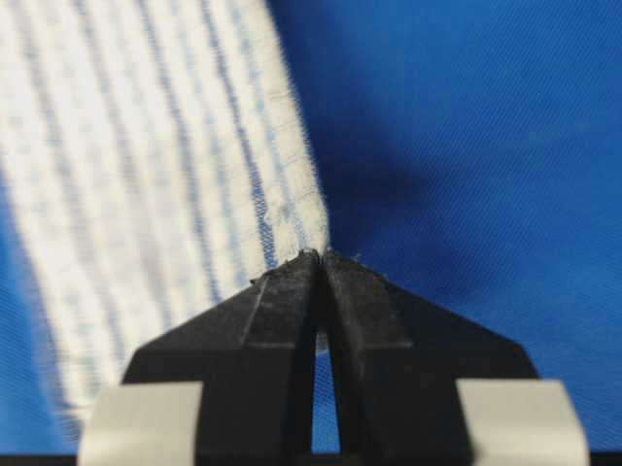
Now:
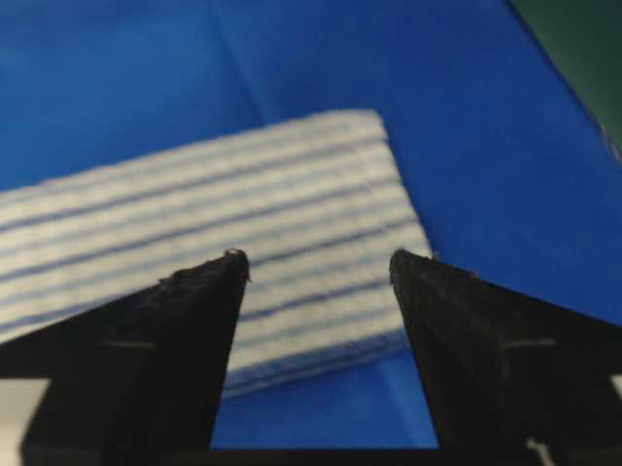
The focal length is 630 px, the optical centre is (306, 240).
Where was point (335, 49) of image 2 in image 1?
out of view
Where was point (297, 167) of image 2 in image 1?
out of view
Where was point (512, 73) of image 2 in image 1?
out of view
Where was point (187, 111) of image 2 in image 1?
out of view
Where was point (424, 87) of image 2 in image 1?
out of view
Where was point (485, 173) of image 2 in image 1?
out of view
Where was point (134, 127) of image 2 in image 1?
out of view
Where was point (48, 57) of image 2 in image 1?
out of view
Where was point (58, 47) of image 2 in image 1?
out of view
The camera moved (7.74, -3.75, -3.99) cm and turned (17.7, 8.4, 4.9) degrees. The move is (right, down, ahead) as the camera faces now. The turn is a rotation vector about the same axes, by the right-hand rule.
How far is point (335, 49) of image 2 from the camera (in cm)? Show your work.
In image 1: out of view, so can't triangulate
Estimated depth: about 38.2 cm
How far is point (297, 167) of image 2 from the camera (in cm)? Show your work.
In image 1: out of view, so can't triangulate
Estimated depth: about 33.5 cm
